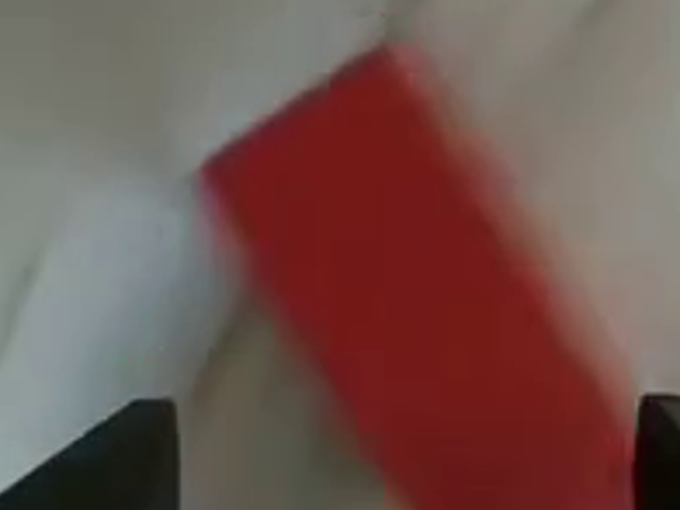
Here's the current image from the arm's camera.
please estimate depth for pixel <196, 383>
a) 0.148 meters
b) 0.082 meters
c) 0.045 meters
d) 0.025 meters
a
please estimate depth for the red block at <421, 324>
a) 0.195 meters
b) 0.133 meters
b
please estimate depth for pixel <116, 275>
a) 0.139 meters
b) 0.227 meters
a
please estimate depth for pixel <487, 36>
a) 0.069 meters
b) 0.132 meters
b
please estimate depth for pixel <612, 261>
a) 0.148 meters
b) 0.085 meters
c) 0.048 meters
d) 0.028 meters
a
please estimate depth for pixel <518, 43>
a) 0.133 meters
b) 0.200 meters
a
